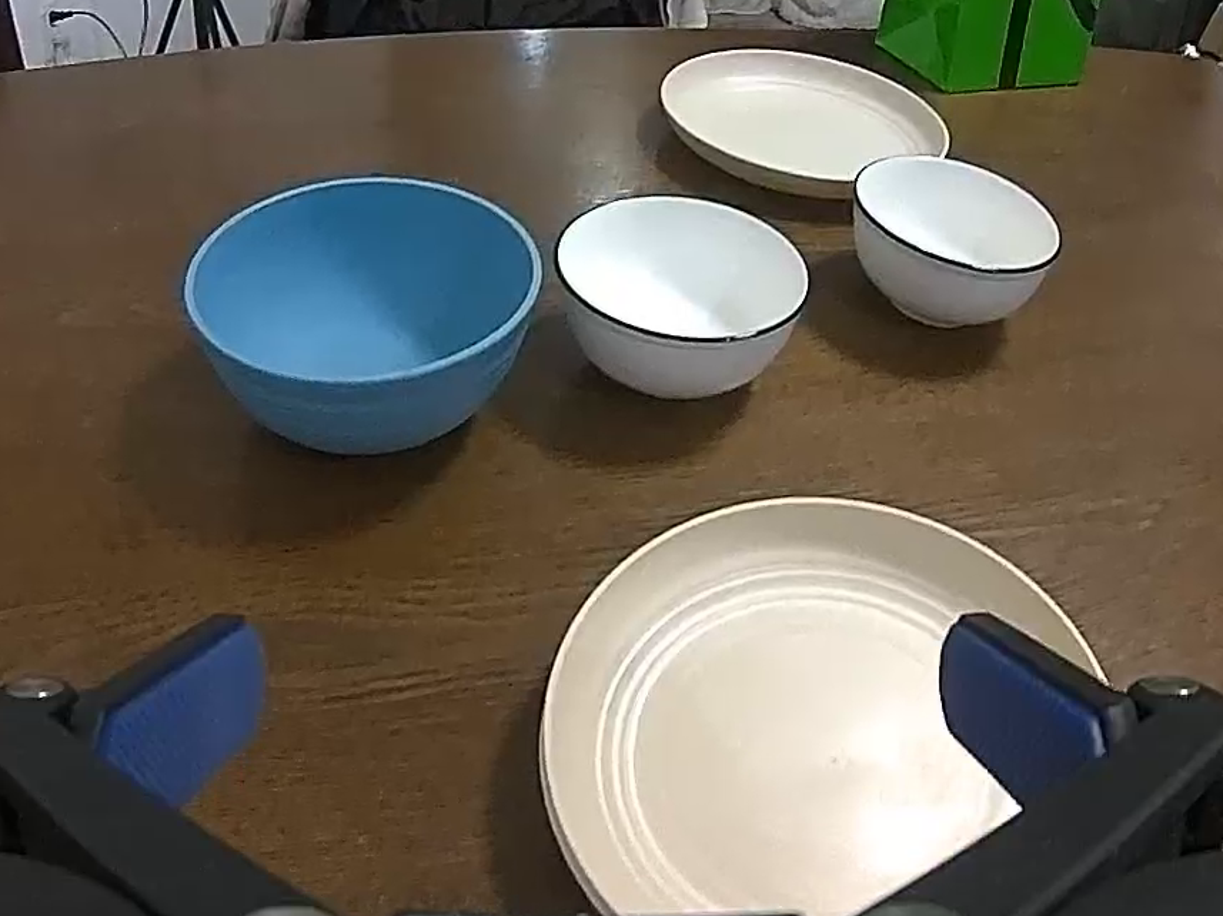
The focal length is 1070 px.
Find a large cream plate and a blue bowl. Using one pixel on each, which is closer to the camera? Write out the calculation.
Large cream plate: at (741, 734), depth ≈ 34.9 cm
Blue bowl: at (361, 316), depth ≈ 49.6 cm
Comparison: 34.9 < 49.6
Answer: large cream plate
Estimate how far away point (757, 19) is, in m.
2.93
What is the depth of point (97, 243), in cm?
56.0
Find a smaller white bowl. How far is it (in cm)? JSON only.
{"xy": [685, 296], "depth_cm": 52.6}
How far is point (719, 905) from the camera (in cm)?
29.9
